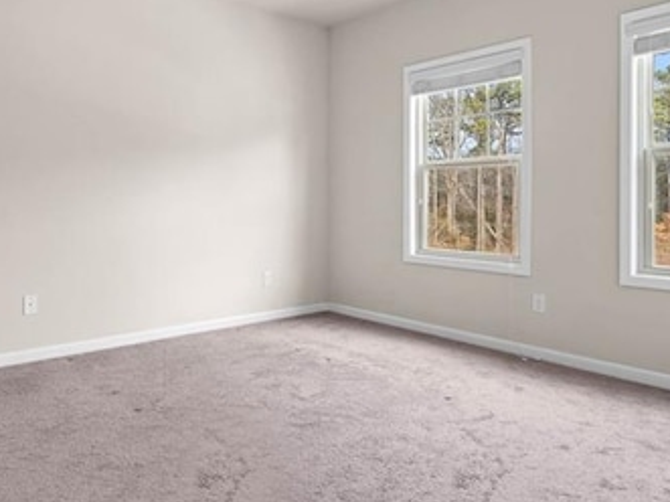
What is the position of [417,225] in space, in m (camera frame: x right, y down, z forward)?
(0.64, -0.22, 5.07)

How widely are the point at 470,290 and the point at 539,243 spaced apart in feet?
2.03

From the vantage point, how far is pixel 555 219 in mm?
4187

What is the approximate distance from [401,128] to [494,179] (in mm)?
882

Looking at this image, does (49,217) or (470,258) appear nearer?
(49,217)

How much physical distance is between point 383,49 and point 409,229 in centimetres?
153

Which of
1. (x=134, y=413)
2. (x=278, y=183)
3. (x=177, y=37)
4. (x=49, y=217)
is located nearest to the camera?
(x=134, y=413)

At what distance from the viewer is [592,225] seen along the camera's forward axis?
402 cm

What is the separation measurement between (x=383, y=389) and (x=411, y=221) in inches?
74.4

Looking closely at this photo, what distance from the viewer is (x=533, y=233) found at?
4298 millimetres

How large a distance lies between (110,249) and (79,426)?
1619mm

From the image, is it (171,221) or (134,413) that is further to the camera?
(171,221)

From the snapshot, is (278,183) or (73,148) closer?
(73,148)

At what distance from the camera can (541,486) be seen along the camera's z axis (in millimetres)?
2430

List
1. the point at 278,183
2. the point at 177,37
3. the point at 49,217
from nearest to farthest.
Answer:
the point at 49,217 → the point at 177,37 → the point at 278,183

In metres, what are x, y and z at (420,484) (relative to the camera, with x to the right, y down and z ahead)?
(0.30, 0.87, 2.37)

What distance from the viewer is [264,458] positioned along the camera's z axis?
2496 millimetres

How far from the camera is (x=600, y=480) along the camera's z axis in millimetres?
2520

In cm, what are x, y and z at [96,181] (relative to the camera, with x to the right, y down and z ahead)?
(-166, -48, 393)

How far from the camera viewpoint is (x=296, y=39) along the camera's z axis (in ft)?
17.3

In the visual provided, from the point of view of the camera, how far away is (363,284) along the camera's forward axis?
5.41 metres

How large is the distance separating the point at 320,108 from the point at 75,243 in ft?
8.71

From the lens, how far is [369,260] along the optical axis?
534 cm
